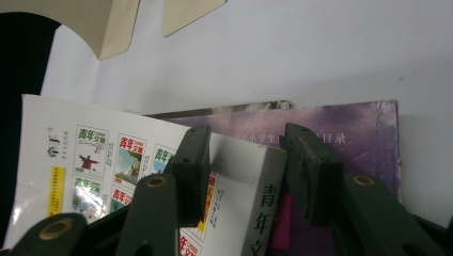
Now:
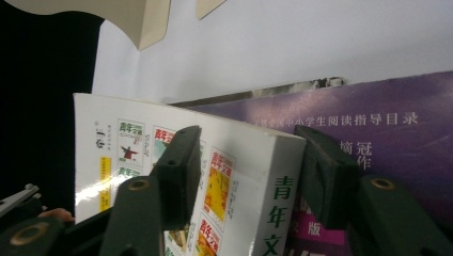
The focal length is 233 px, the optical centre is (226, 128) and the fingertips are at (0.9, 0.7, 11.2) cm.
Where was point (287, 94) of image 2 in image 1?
[243, 113]
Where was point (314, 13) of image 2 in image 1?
[269, 43]
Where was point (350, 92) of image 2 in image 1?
[296, 114]
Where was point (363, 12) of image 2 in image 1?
[307, 47]
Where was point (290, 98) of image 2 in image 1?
[245, 117]
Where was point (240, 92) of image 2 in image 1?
[201, 108]
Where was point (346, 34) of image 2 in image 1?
[294, 64]
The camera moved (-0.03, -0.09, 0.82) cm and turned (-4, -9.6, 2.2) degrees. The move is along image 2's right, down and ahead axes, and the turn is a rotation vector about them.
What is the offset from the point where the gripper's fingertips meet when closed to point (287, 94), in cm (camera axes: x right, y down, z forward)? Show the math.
Match in image 1: (243, 113)
Lens distortion: small
Without the rotation = (243, 113) rotated by (4, 9.6, -2.2) degrees = (282, 94)
Disparity in x = 282 - 287 = -5 px, too small to triangulate
Estimated depth ≈ 11.9 cm
Right of the camera = (x - centre x) · depth / focal length = (287 - 226) · 11.9 / 233 = 3.1 cm
Down from the camera = (y - centre y) · depth / focal length = (94 - 128) · 11.9 / 233 = -1.7 cm
Offset = (right, down, depth) - fingertips = (3.1, -1.7, 11.9) - (0.9, 0.7, 11.2) = (2.2, -2.4, 0.7) cm
Would closing now pinch that exact spot? no
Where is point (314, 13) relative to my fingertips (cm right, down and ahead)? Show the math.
Match in image 1: (269, 43)
Lens distortion: small
Without the rotation = (269, 43) rotated by (4, 9.6, -2.2) degrees = (309, 17)
Disparity in x = 309 - 314 = -5 px, too small to triangulate
Estimated depth ≈ 13.3 cm
Right of the camera = (x - centre x) · depth / focal length = (314 - 226) · 13.3 / 233 = 5.0 cm
Down from the camera = (y - centre y) · depth / focal length = (13 - 128) · 13.3 / 233 = -6.6 cm
Offset = (right, down, depth) - fingertips = (5.0, -6.6, 13.3) - (0.9, 0.7, 11.2) = (4.1, -7.3, 2.1) cm
Would closing now pinch that exact spot? no
